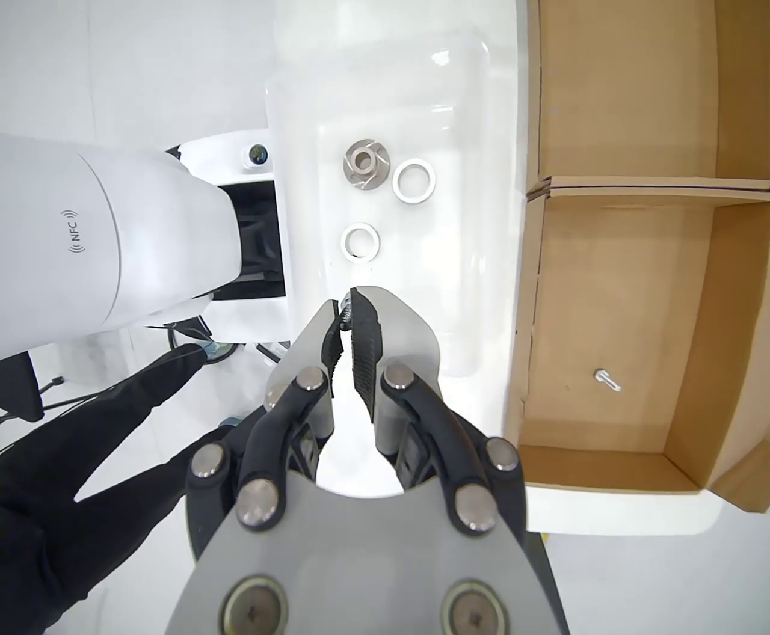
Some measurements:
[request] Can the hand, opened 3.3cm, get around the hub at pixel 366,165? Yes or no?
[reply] no
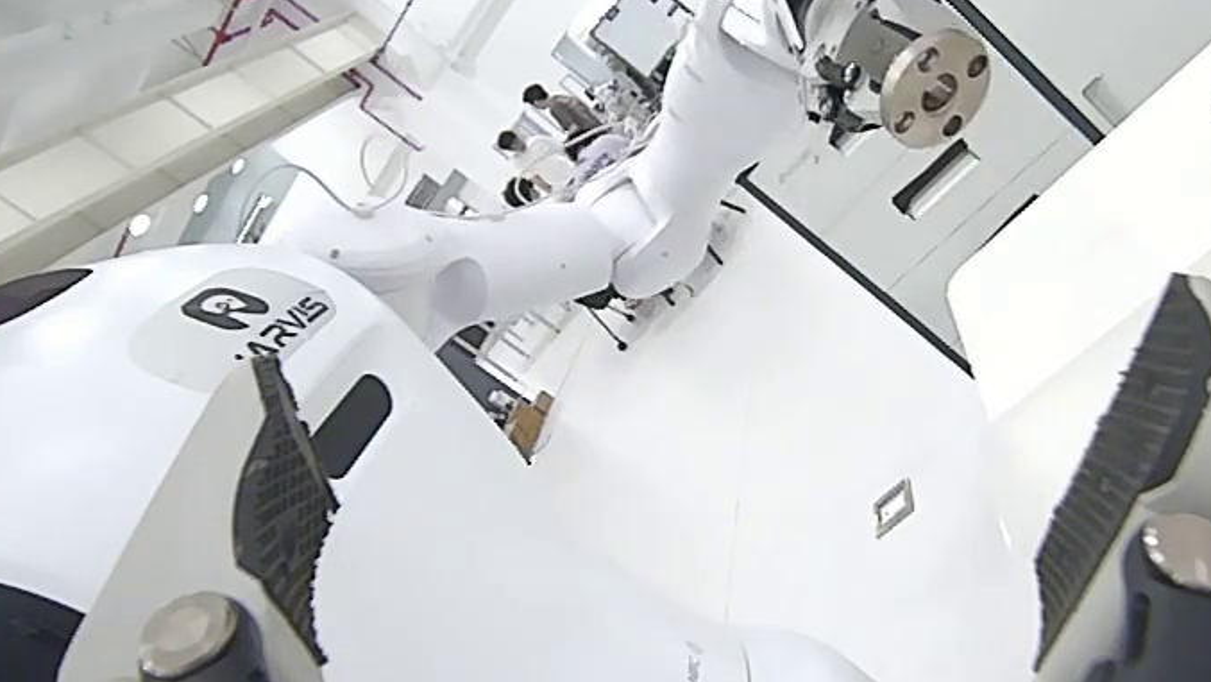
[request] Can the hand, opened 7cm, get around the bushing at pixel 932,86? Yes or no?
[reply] yes
